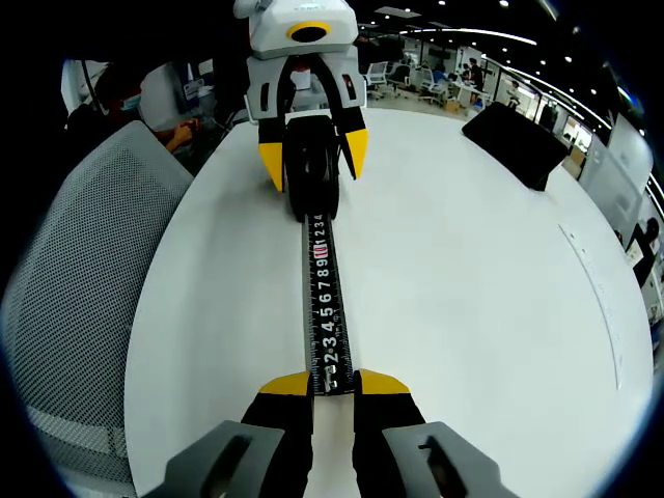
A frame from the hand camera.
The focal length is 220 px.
the black numbered blade depth from viewpoint (inches): 5.1
the black numbered blade width estimate (inches): 0.9
